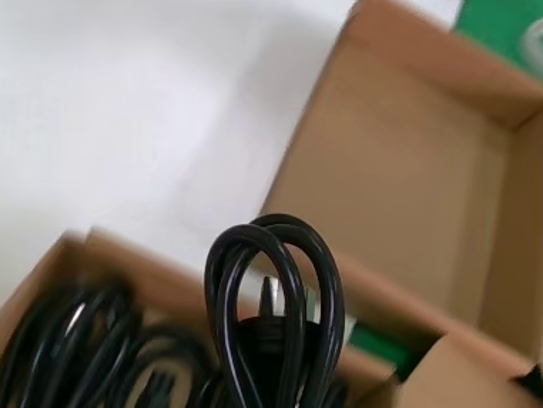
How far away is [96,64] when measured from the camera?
0.411m

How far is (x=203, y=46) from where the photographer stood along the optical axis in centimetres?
45.0

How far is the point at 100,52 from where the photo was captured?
1.373ft

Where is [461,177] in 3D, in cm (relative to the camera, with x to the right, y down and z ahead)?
(15.1, -2.1, 45.4)

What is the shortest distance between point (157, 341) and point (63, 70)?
0.213 m

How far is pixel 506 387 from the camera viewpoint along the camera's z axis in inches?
13.12

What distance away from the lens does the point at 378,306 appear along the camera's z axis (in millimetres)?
330

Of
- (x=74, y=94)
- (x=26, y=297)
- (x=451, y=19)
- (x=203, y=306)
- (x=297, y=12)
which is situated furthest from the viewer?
(x=451, y=19)

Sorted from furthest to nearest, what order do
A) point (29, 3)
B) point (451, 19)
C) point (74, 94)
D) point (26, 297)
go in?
point (451, 19) → point (29, 3) → point (74, 94) → point (26, 297)

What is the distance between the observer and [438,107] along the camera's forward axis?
48.2 centimetres

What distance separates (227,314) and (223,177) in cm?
24.9

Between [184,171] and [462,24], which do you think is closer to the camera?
[184,171]

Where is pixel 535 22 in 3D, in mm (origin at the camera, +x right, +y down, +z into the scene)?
(262, -181, 572)

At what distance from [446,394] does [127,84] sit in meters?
0.297

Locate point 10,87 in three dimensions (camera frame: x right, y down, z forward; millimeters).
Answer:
(-180, -80, 380)

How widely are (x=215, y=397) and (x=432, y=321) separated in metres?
0.129

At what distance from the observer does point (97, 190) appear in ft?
1.179

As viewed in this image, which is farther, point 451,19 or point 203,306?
point 451,19

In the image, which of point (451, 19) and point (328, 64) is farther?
point (451, 19)

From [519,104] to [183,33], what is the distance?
0.932 ft

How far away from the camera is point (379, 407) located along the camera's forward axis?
0.964 ft

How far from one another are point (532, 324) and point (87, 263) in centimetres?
27.0

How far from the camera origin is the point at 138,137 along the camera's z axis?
1.276 feet
